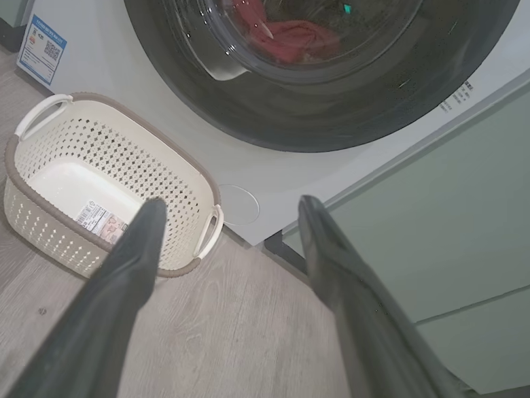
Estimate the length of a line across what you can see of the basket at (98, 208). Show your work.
Actual size ~ 26.7 cm
Edge pixels: (59, 261), (156, 131)
Size in pixels = sqrt((156 - 59)**2 + (261 - 131)**2) = 162 px
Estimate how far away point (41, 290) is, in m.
0.49
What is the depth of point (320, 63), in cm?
55.5
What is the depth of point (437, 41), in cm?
42.3
